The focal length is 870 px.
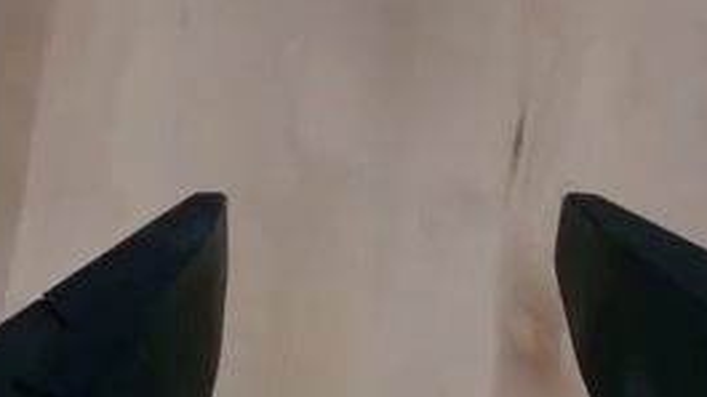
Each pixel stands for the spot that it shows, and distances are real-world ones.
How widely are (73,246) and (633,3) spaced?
11.13 inches

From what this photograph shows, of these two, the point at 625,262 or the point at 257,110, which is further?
the point at 257,110

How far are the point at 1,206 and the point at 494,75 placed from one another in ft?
0.830

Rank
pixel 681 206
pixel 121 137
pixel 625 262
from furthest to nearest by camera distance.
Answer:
1. pixel 121 137
2. pixel 681 206
3. pixel 625 262

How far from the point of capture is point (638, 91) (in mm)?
363

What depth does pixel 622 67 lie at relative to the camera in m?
0.366

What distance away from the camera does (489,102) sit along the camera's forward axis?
37.8 centimetres

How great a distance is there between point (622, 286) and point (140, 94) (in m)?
0.359

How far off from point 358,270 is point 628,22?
157 millimetres

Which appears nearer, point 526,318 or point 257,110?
point 526,318

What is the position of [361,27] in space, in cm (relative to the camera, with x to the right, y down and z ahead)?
(0.3, -7.9, 39.4)

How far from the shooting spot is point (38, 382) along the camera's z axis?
0.064m

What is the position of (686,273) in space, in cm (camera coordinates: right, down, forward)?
(3.2, 0.7, 8.5)

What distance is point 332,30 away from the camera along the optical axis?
39.8cm

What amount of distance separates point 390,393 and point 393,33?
158mm

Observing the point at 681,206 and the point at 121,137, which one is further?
the point at 121,137

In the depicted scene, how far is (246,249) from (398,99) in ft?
0.319

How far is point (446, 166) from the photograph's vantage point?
1.247 ft

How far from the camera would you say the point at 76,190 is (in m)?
0.423

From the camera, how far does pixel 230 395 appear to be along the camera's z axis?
395mm

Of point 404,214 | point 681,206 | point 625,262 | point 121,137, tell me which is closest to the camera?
point 625,262

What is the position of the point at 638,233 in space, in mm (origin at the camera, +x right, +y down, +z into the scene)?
(31, 4, 96)

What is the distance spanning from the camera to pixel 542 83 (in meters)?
0.373
